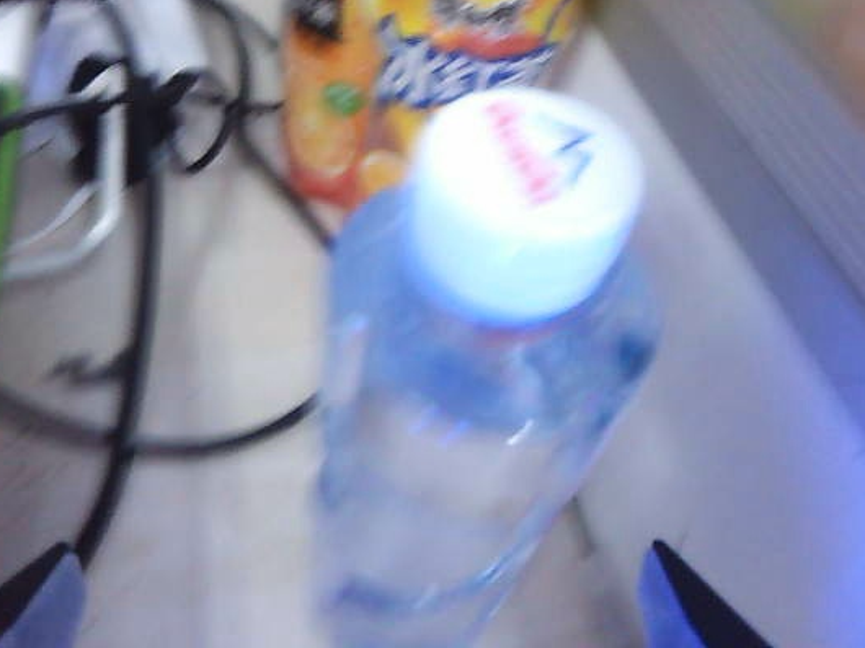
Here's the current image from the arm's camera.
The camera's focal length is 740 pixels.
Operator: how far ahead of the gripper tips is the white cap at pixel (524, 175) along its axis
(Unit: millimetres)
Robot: 32 mm
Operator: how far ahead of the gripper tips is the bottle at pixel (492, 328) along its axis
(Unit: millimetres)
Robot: 26 mm
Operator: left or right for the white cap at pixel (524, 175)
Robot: Right
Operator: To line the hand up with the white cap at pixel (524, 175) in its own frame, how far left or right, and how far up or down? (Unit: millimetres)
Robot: 21 mm right, 37 mm up
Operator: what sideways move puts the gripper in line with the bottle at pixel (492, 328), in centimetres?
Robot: 1.8 cm right
